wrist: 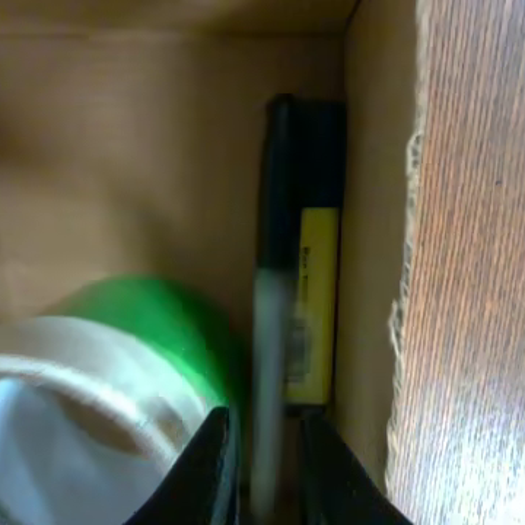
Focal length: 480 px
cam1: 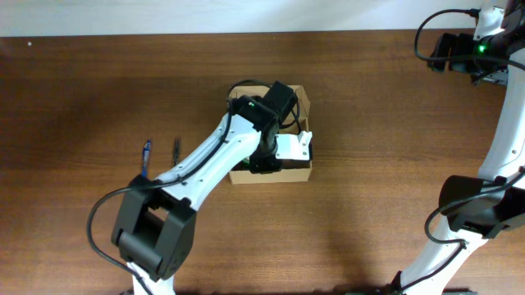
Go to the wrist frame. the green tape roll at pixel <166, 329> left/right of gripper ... Left
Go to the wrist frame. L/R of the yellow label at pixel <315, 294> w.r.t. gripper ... Right
